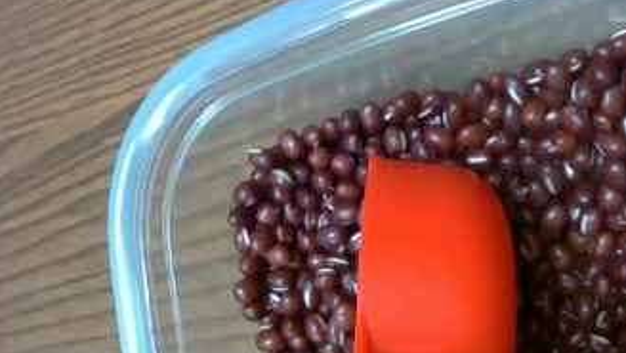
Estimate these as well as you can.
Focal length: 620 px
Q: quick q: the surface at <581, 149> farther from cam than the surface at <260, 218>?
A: Nope
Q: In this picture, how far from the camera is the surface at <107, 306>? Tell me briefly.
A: Around 9.7 in.
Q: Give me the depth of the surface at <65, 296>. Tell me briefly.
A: The surface at <65, 296> sits about 10.2 in away.
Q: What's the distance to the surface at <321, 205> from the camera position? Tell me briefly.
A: I'd say 6.3 in.
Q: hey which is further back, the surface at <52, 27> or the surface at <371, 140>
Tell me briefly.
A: Farther: the surface at <52, 27>
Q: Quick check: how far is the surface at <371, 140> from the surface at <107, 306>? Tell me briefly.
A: That's roughly 5.6 in.
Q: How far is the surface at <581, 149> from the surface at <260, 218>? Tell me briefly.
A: It comes to 3.3 in.
